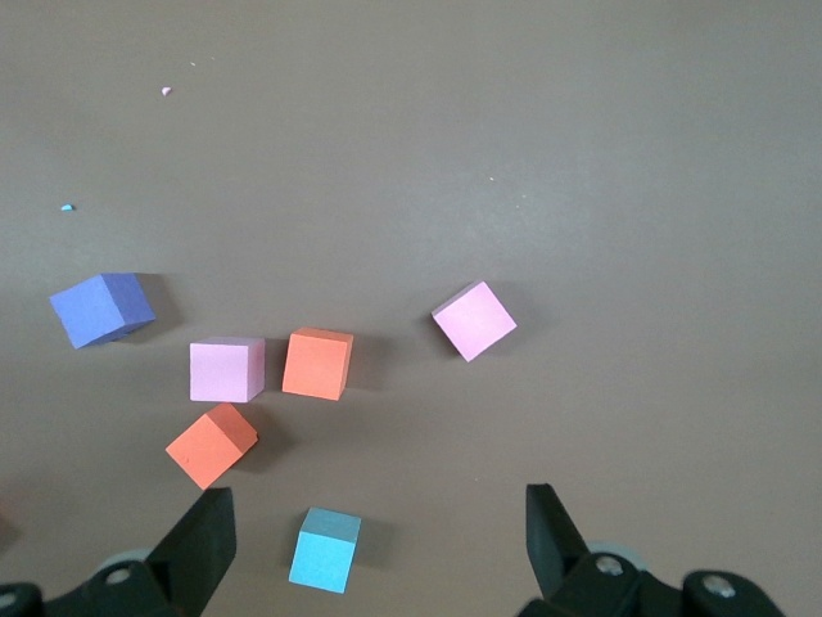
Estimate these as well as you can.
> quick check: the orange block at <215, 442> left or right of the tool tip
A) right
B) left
B
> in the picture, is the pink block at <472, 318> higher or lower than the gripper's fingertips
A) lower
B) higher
B
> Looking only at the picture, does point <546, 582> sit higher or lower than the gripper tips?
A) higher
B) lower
B
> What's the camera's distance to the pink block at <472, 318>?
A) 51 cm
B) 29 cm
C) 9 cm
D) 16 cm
A
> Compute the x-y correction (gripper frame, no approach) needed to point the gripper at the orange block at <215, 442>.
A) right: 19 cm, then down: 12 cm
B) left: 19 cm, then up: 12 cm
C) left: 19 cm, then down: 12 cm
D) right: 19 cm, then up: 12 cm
C
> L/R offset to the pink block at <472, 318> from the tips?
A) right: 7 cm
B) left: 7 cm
A
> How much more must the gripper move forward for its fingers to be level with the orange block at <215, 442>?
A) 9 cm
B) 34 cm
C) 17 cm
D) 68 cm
B
